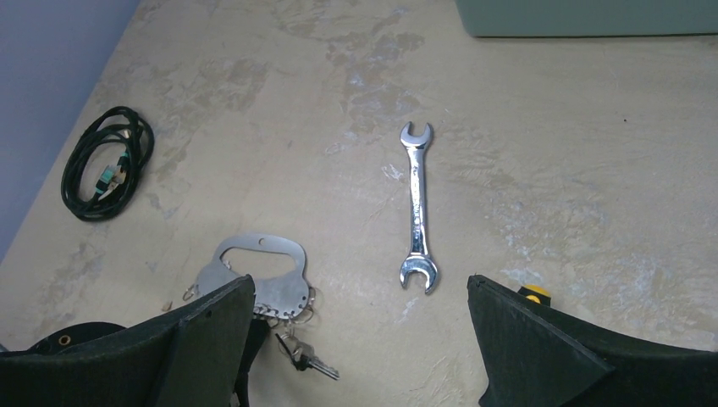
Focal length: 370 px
lateral offset of the wrench at <417, 263> from the gripper fingers? (Unit: cm) Answer: Something like 4.9 centimetres right.
Distance from the jaw tips to the wrench at <417, 263> along the approach axis? (Unit: cm) Answer: Close to 11.0 centimetres.
